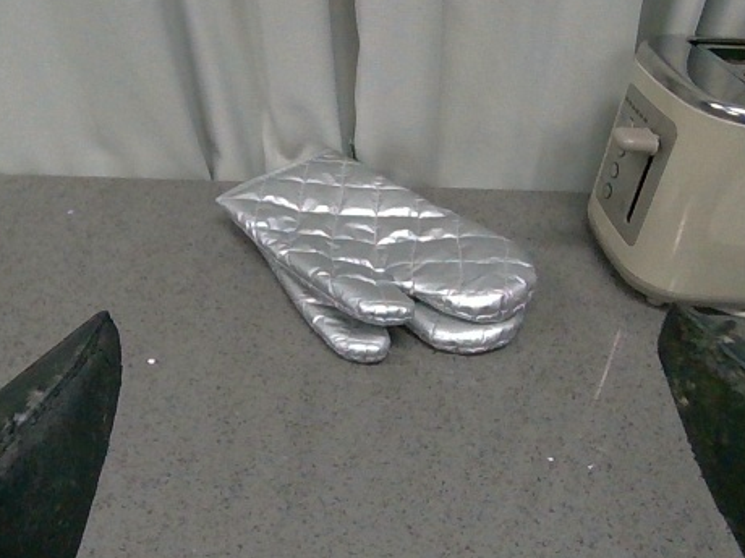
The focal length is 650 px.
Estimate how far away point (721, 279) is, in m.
0.507
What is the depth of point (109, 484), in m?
0.386
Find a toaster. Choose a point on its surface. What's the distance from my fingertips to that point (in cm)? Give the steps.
Where the fingertips would meet: at (387, 325), depth ≈ 10.2 cm
Toaster: at (716, 198), depth ≈ 46.9 cm
Forward = object depth − fingertip depth = 46.9 − 10.2 = 36.7 cm
Right of the fingertips ≈ 27.9 cm
Down from the fingertips ≈ -2.6 cm
Distance = √(forward² + right² + down²) = √(36.7² + 27.9² + (-2.6)²) = 46.2 cm
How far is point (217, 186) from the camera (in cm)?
68.7
